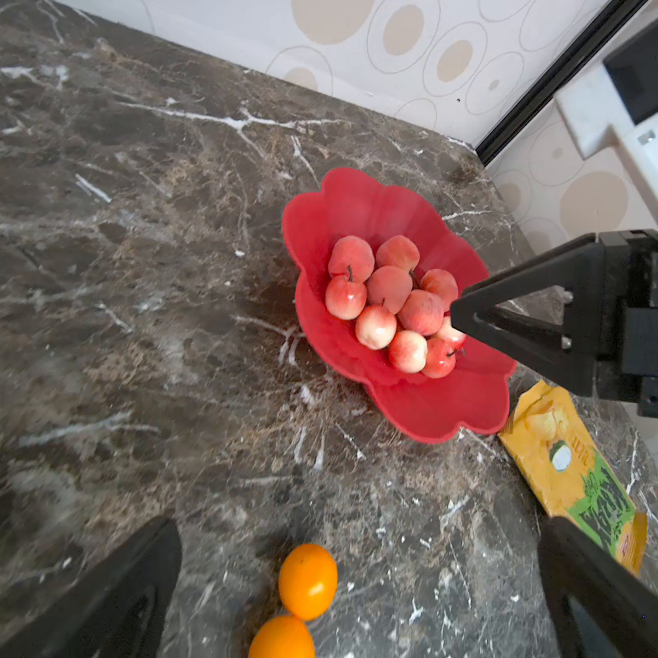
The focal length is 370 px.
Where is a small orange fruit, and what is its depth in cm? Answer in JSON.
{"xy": [310, 567], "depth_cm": 20.2}
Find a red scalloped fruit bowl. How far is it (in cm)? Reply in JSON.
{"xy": [372, 211], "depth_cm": 37.6}
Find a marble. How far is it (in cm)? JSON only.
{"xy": [83, 378], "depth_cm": 20.7}
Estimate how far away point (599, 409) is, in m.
0.525
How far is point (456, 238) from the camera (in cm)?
40.5
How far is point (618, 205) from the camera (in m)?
0.613
